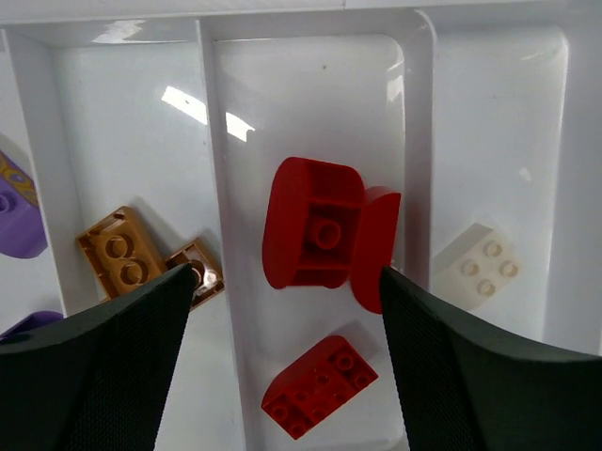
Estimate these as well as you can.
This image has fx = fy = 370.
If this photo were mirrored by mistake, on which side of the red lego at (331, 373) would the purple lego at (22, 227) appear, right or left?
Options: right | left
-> right
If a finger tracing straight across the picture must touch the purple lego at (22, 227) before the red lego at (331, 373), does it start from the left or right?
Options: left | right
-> left
